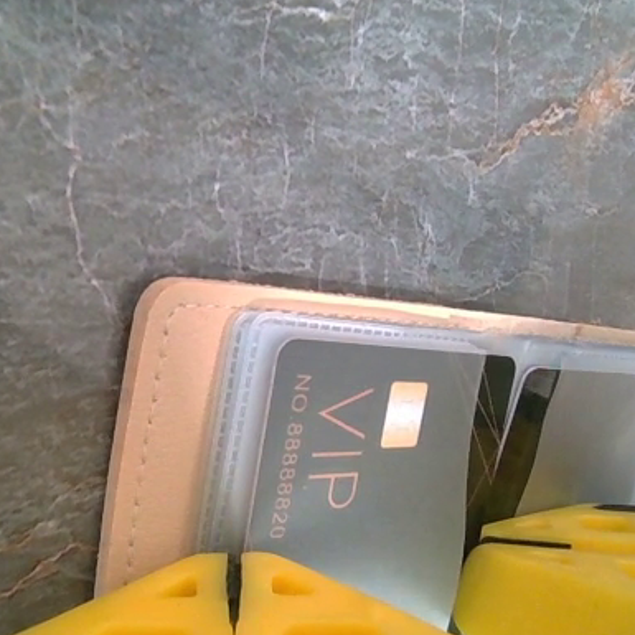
Aim at the flat tan leather-look card holder at (154, 447) image vertical direction:
up
hand lateral shift for the flat tan leather-look card holder at (154, 447):
1.0 cm left
